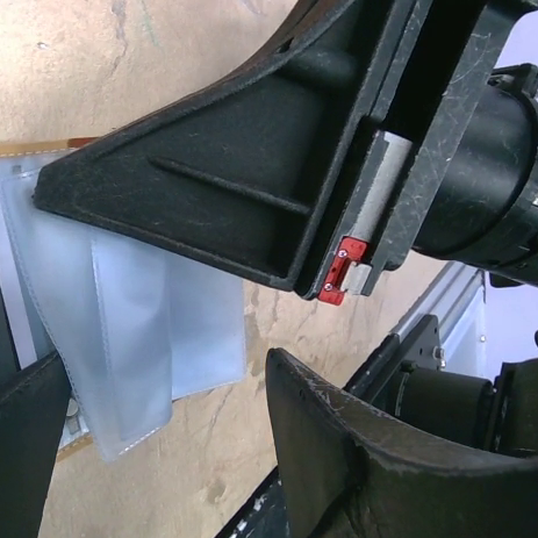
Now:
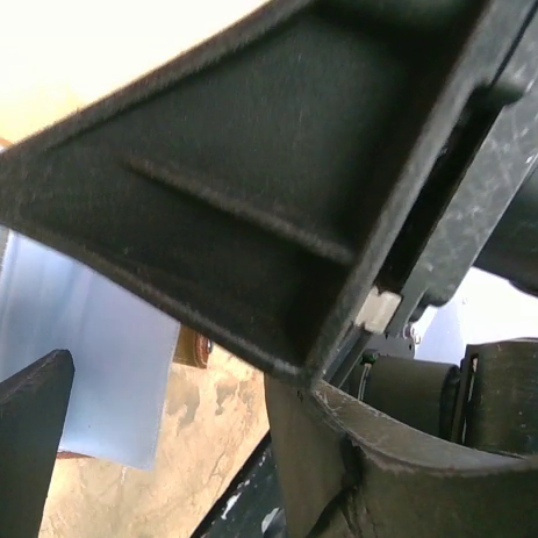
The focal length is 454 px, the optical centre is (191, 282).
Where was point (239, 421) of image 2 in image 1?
hidden
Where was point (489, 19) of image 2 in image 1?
moved
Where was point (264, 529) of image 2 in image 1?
hidden
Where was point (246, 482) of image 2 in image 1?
hidden
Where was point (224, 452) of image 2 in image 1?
hidden
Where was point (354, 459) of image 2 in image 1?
on the gripper
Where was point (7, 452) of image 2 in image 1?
on the gripper
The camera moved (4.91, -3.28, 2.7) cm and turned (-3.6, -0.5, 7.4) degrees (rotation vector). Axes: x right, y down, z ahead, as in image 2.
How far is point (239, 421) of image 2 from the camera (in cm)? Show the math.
Same point in image 1: hidden, so can't triangulate
Depth ≈ 25.0 cm
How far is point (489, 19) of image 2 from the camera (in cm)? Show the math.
Same point in image 1: it moved, so can't triangulate
Depth ≈ 5.7 cm
